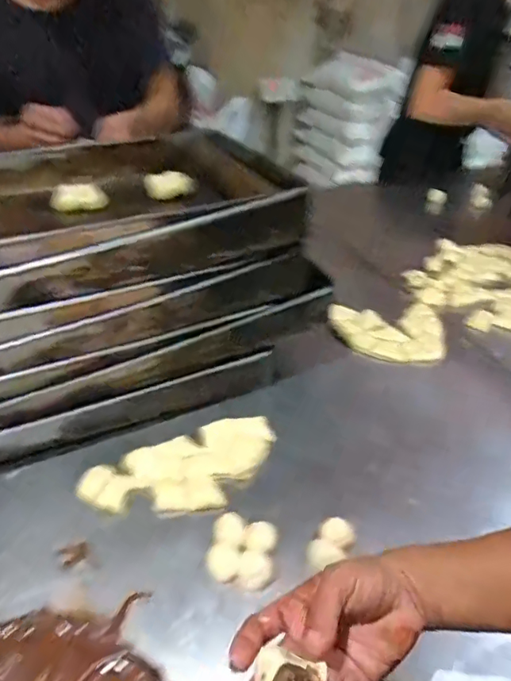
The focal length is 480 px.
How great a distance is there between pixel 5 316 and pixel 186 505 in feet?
0.930

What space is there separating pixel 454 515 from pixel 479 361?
306 millimetres

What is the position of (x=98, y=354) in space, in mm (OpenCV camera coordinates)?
(-184, 16, 559)

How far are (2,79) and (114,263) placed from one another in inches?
34.27

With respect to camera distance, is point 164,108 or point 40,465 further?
point 164,108

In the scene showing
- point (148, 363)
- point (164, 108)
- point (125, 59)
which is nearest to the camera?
point (148, 363)

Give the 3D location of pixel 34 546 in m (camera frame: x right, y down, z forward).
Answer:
(-0.236, 0.220, 0.510)

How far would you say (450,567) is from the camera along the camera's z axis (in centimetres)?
35.8

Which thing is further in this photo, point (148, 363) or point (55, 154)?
point (55, 154)

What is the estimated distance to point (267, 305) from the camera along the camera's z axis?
0.616m

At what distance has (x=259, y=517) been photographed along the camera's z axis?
529 mm

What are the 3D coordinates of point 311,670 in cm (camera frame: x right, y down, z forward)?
(3.4, 20.0, 28.9)

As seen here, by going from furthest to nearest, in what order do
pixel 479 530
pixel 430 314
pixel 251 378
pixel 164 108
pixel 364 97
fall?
1. pixel 364 97
2. pixel 164 108
3. pixel 430 314
4. pixel 251 378
5. pixel 479 530

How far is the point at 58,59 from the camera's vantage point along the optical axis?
3.356 feet

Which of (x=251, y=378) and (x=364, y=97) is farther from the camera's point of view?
(x=364, y=97)

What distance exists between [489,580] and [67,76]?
1176mm

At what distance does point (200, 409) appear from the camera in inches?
25.94

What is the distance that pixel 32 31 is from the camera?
994 millimetres

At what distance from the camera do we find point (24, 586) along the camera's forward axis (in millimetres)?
480

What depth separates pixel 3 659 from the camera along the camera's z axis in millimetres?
370

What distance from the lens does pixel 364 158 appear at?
2571mm

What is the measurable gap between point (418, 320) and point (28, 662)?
27.25 inches

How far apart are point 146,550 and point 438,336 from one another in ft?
1.813
